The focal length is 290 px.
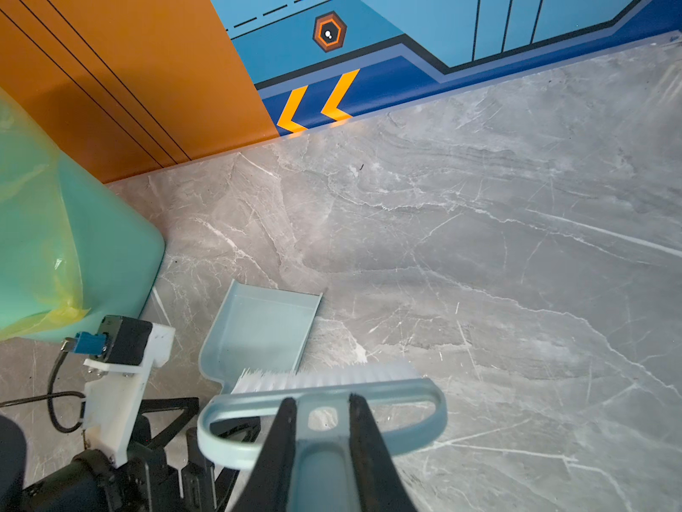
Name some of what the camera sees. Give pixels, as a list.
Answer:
- brush [322, 381]

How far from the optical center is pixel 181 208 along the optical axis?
0.476 m

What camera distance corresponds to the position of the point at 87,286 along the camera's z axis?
12.58 inches

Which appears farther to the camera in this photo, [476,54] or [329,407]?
[476,54]

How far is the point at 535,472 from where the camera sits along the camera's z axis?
232 millimetres

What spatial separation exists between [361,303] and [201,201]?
32.7cm

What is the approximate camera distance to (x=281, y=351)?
1.058ft

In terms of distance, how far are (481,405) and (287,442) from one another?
24.1 centimetres

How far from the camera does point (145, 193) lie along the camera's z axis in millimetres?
526

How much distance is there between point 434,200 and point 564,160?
141 mm

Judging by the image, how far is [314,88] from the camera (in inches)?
17.59

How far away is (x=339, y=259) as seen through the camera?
354 millimetres

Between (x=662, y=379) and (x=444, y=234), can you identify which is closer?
(x=662, y=379)

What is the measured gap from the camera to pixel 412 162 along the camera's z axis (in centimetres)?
38.8

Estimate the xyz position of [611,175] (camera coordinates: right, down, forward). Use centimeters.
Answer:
(27.7, -7.8, 31.3)

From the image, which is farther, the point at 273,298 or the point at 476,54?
the point at 476,54

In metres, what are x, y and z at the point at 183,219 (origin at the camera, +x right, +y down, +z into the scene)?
(-0.265, -0.058, 0.465)

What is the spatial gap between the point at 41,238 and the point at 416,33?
49.7 centimetres
